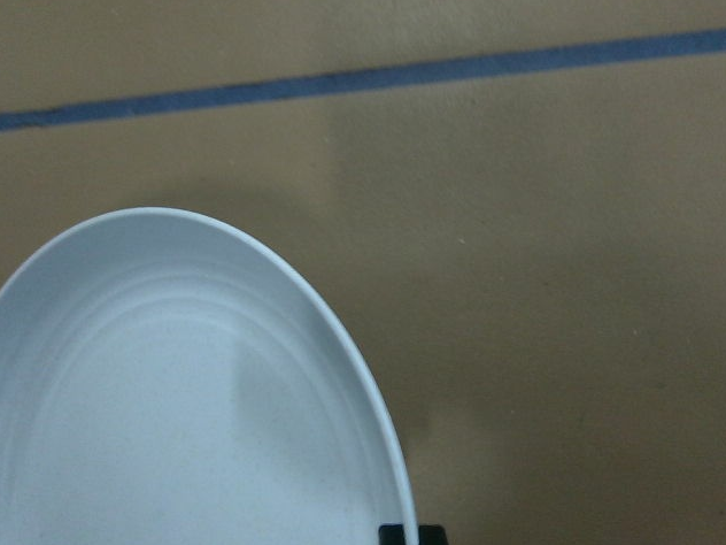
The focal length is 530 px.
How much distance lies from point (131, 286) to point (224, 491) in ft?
0.290

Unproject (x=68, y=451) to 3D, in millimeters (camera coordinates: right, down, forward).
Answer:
(-124, 76, 225)

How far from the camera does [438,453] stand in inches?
8.80

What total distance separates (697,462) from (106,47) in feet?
1.068

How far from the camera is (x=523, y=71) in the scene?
0.763 ft

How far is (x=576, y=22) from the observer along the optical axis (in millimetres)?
231

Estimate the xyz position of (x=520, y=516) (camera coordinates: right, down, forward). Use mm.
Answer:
(64, 100, 217)

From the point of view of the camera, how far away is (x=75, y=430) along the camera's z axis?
224mm

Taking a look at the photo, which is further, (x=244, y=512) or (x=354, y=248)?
(x=354, y=248)

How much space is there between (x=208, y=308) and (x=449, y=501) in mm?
127

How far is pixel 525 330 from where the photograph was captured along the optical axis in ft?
0.731

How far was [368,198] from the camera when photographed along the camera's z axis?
0.238m

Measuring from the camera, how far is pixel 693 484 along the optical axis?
208 millimetres

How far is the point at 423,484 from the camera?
223 mm

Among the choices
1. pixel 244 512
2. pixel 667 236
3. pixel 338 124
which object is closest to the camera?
pixel 244 512

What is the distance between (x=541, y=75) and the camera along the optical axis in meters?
0.231

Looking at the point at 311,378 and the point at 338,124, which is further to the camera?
the point at 338,124

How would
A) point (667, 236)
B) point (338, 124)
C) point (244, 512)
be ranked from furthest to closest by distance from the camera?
point (338, 124)
point (667, 236)
point (244, 512)

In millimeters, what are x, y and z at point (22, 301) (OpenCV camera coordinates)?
(-141, 12, 220)

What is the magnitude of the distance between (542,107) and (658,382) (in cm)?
12.4

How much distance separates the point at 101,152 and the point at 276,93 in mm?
92

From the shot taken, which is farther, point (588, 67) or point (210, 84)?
point (210, 84)

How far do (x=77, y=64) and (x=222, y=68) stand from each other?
7.7 cm
